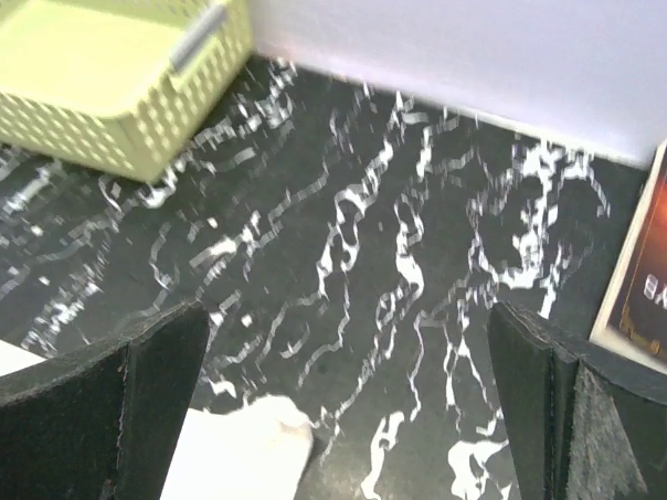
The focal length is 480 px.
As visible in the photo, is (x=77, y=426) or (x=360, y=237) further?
(x=360, y=237)

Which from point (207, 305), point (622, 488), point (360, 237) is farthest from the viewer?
point (360, 237)

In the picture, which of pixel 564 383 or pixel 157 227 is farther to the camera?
pixel 157 227

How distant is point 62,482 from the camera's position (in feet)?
0.267

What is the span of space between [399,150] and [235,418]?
0.251m

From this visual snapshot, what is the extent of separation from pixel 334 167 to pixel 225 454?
0.771 ft

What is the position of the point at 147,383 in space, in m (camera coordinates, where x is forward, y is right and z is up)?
(0.111, -0.042, -0.030)

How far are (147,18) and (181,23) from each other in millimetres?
42

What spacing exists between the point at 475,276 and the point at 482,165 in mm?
110

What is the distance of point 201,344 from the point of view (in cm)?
14.9

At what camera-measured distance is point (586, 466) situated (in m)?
0.081

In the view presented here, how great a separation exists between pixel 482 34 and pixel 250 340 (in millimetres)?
311

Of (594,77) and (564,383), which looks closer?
(564,383)

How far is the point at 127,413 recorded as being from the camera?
10.2 centimetres

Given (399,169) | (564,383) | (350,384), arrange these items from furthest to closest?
(399,169) → (350,384) → (564,383)

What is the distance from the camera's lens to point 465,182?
393 millimetres

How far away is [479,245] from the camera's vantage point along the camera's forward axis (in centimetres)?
35.9

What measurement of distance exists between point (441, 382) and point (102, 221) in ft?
0.941

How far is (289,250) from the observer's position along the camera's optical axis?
36.8cm

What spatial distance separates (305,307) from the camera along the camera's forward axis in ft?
1.122

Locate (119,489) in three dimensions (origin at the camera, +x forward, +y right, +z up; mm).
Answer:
(99, -43, -48)

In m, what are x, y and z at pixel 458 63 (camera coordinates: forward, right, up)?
(0.425, 0.113, 0.168)

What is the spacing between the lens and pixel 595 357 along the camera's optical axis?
0.091 m
